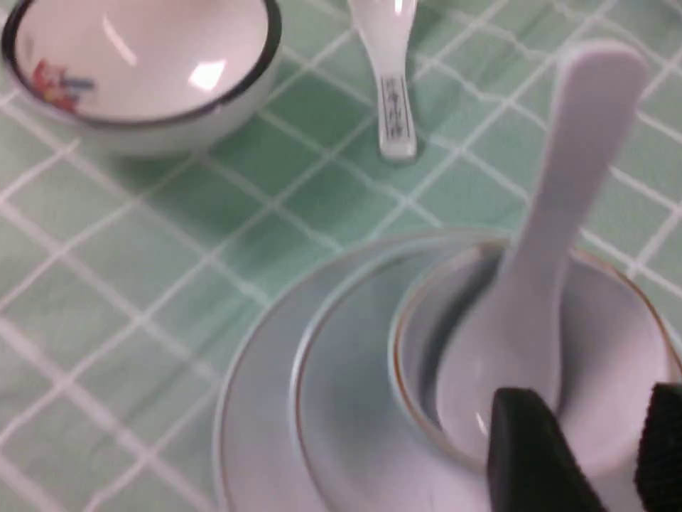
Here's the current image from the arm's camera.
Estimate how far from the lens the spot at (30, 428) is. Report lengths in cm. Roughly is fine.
approximately 25 cm
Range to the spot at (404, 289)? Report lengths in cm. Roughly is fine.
approximately 23 cm
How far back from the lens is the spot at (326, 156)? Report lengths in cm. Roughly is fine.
approximately 30 cm
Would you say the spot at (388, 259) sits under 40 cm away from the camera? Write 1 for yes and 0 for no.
1
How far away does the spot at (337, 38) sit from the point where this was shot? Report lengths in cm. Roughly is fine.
approximately 34 cm
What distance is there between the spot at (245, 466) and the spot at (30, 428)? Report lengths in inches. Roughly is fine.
approximately 3 in
